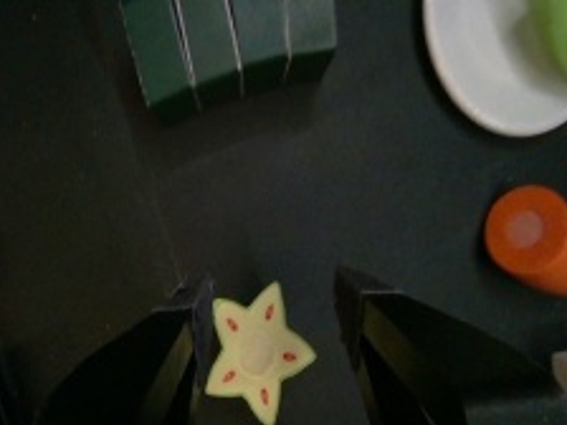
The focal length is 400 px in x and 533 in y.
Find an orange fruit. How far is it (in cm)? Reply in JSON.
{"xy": [532, 236], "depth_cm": 19.8}
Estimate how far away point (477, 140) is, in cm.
21.5
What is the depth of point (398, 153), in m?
0.21
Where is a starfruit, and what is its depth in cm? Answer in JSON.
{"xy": [256, 350], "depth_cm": 17.8}
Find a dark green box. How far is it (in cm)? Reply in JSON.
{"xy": [234, 21], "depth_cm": 17.5}
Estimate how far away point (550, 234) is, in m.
0.19
